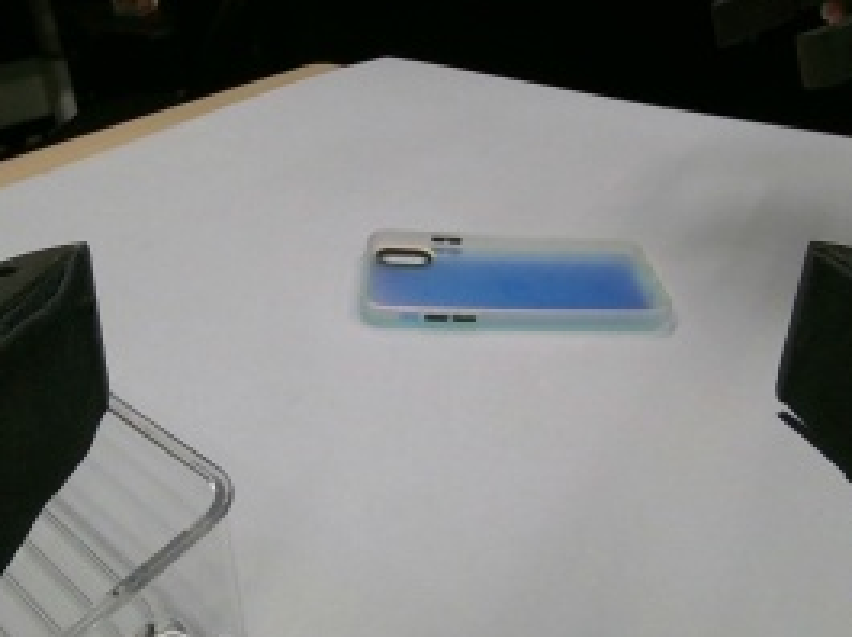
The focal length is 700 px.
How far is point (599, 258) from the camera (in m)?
0.381
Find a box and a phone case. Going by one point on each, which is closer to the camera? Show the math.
Box: at (136, 580), depth ≈ 13.2 cm
Phone case: at (448, 278), depth ≈ 36.3 cm
Compare the depths: 13.2 < 36.3
Answer: box
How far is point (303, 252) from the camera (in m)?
0.387
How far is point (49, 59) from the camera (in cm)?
166.4
